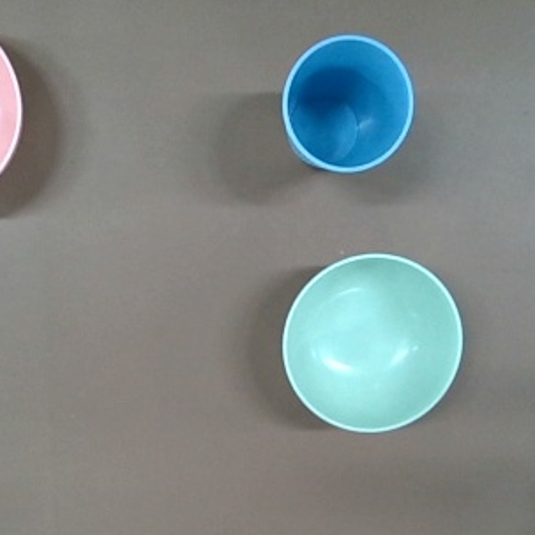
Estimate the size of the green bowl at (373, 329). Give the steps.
Actual span: about 13.5 cm
Edge pixels: (283, 343), (461, 343)
Apparent span = 461 - 283 = 178 px
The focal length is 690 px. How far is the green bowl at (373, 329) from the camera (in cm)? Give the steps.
Distance from the camera = focal length * actual span / apparent span = 690 * 13.5 / 178 = 52.3 cm
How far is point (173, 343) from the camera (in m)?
0.56
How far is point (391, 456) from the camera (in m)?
0.58
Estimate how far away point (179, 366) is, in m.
0.56
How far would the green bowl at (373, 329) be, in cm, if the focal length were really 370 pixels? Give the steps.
Distance from the camera = focal length * actual span / apparent span = 370 * 13.5 / 178 = 28.1 cm
